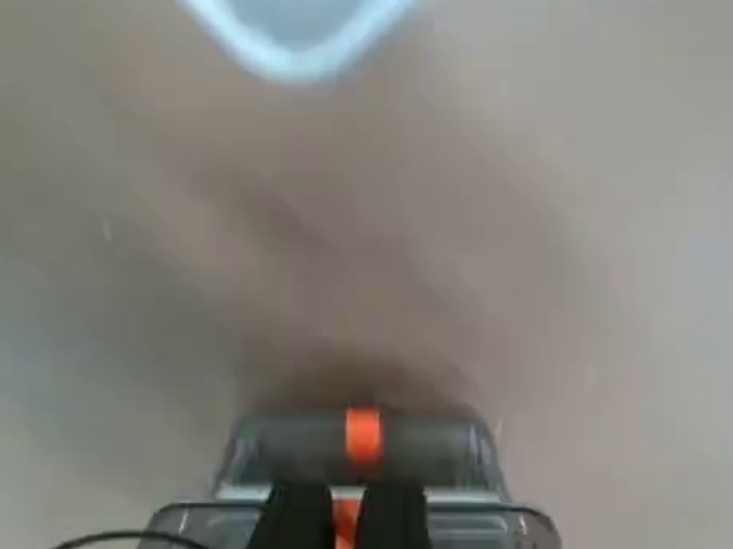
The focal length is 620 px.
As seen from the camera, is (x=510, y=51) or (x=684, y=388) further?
(x=684, y=388)

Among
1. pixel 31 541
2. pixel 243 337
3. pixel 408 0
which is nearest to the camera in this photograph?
pixel 408 0

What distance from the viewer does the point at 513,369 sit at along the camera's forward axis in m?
0.286

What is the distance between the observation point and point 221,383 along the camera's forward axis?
0.297 metres

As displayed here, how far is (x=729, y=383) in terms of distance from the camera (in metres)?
0.284

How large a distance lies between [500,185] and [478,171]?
0.011 meters

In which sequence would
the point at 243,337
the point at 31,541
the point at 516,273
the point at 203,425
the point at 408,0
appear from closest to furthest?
1. the point at 408,0
2. the point at 516,273
3. the point at 243,337
4. the point at 203,425
5. the point at 31,541

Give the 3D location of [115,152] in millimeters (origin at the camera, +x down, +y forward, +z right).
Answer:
(-47, 248, -98)

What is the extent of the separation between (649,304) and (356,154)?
144mm

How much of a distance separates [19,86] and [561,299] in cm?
23.1

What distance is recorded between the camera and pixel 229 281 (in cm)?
27.2

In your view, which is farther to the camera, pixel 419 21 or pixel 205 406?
pixel 205 406

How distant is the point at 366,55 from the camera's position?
228mm

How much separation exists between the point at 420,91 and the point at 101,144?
12.5 centimetres

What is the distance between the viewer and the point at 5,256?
0.888 ft

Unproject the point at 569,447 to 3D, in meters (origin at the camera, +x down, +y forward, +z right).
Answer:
(0.089, 0.307, 0.104)

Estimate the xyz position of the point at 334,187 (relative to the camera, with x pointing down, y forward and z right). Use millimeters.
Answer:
(-34, 251, -12)

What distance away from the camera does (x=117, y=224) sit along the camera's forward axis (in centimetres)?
26.2

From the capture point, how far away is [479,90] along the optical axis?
23.1cm

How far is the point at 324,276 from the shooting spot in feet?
0.882

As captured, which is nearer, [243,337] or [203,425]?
[243,337]

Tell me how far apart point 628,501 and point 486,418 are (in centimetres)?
10.0

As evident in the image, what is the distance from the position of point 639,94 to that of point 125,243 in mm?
213
